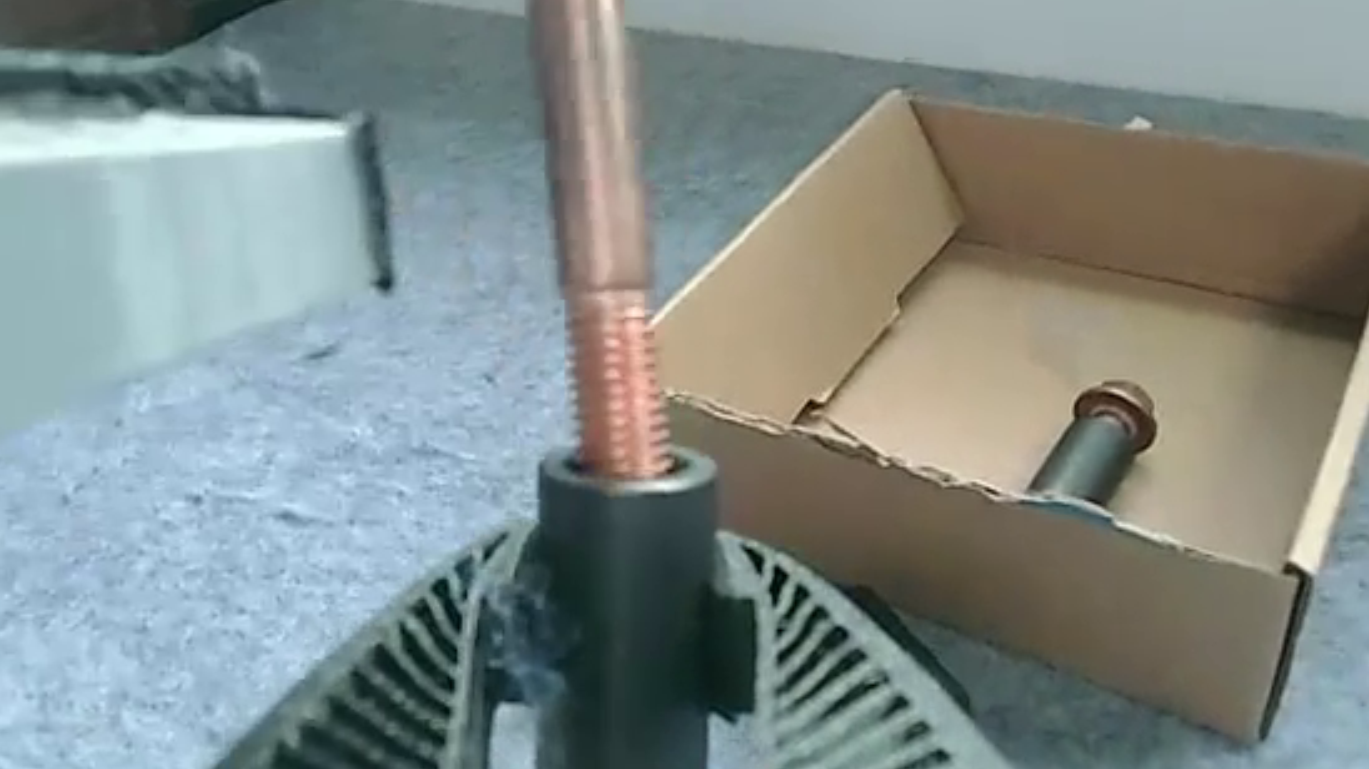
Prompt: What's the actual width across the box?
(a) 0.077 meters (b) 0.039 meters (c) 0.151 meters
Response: (c)

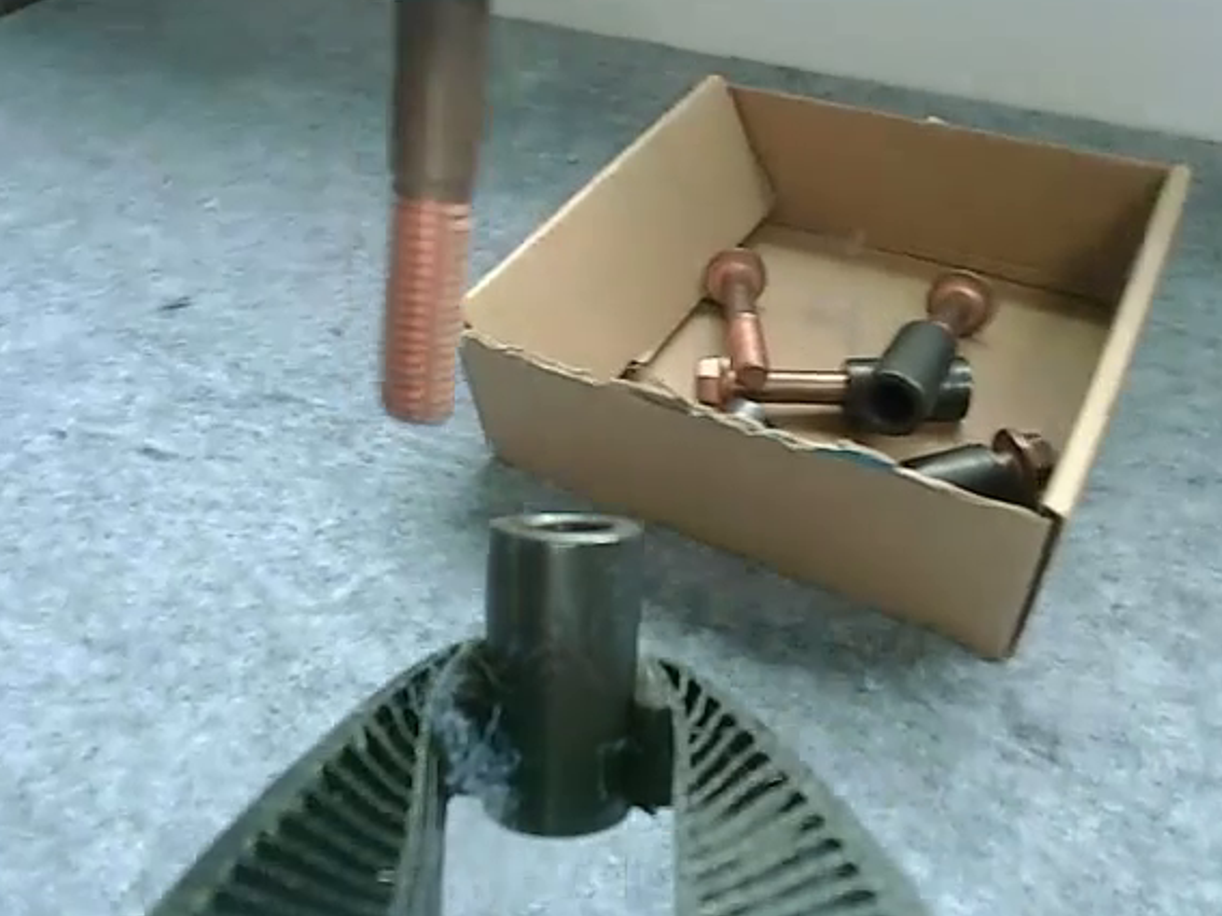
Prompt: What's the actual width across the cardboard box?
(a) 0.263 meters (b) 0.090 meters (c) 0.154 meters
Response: (c)

